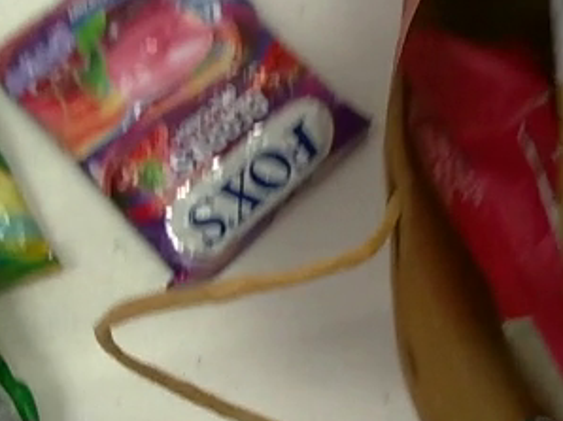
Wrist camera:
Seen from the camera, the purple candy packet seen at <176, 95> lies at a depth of 362 millimetres.
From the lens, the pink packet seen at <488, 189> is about 249 millimetres away.
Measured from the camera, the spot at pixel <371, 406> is 386 millimetres away.
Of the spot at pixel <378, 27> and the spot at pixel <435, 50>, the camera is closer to the spot at pixel <435, 50>.
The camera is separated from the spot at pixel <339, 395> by 384 millimetres.
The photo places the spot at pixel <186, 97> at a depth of 362 millimetres.
